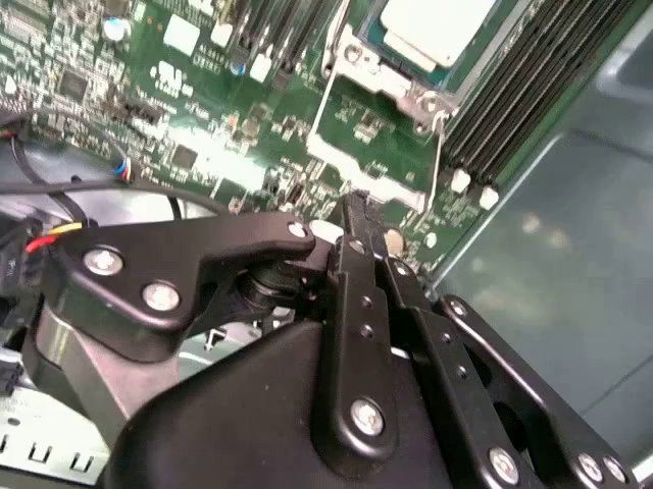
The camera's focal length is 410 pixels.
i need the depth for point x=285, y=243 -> roughly 10.9 cm
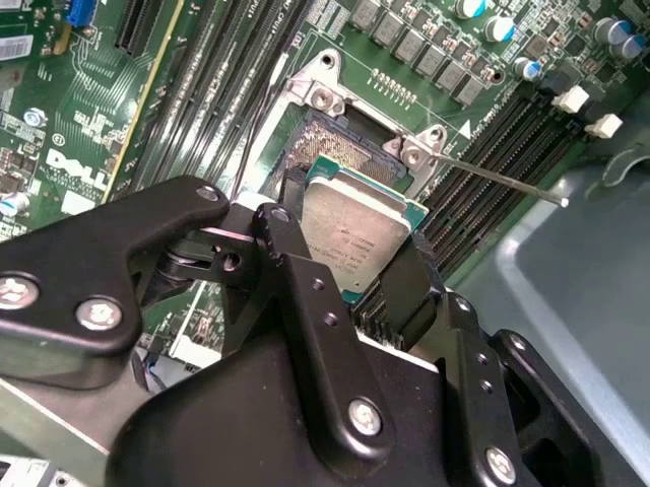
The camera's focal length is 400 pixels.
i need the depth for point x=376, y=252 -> roughly 15.4 cm
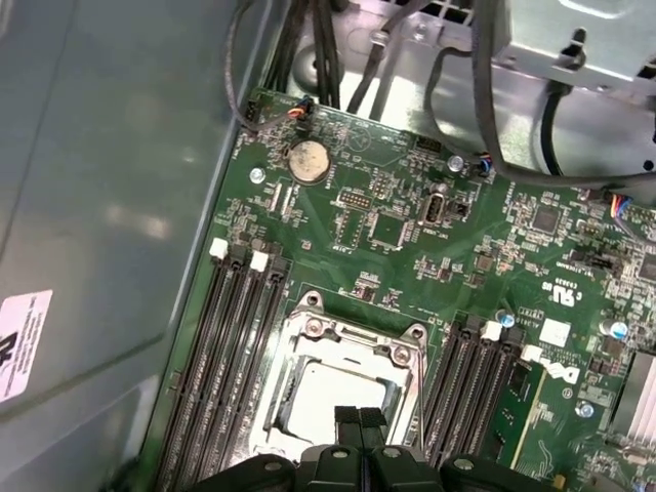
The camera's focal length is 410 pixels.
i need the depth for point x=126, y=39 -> roughly 10.9 cm
